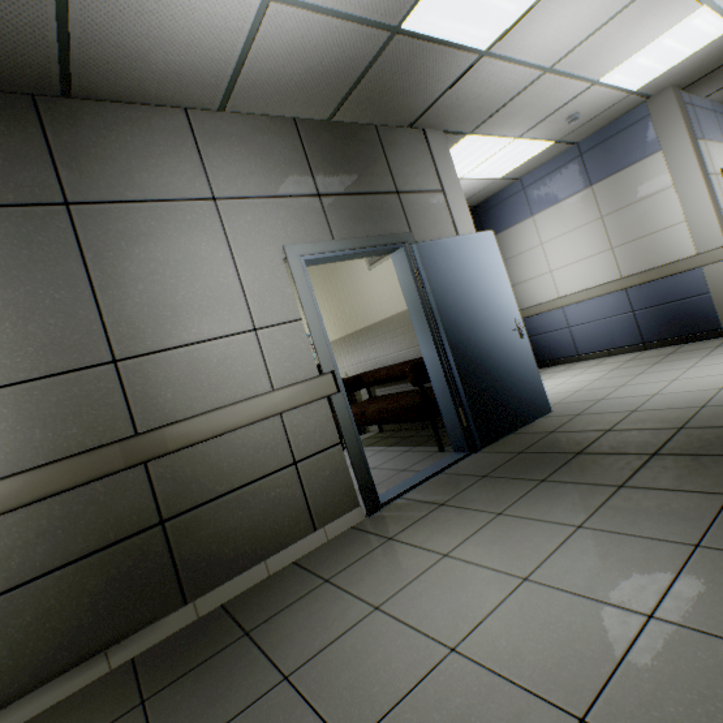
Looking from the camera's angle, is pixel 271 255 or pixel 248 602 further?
pixel 271 255

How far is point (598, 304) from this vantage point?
6737mm

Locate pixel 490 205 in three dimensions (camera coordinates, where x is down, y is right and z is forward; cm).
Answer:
(-291, 237, 773)

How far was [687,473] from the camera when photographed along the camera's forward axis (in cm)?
242

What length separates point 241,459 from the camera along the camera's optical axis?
2.79 meters

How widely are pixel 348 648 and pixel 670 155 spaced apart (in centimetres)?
679

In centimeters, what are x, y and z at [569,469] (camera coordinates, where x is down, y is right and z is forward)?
(74, 144, 296)

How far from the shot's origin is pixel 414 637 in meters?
1.77

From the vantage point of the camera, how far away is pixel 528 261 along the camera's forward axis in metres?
7.45

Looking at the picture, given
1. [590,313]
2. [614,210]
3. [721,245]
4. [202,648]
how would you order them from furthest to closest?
[590,313]
[614,210]
[721,245]
[202,648]

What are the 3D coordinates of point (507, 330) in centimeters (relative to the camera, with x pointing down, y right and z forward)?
(-33, 149, 433)

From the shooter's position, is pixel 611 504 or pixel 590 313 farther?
pixel 590 313

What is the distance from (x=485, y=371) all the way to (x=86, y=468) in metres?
3.31

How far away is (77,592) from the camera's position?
7.20 ft

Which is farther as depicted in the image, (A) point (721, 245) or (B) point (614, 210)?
(B) point (614, 210)

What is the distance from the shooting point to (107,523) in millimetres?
2314

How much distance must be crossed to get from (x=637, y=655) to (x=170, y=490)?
2.35 metres

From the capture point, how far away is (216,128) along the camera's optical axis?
3086 mm

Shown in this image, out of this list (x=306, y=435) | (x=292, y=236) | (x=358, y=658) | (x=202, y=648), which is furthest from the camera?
(x=292, y=236)

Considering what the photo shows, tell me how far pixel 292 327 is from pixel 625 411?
3.07 metres

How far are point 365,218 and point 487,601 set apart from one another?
10.1 ft

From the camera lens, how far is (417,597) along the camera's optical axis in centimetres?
203

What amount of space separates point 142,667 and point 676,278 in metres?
7.15
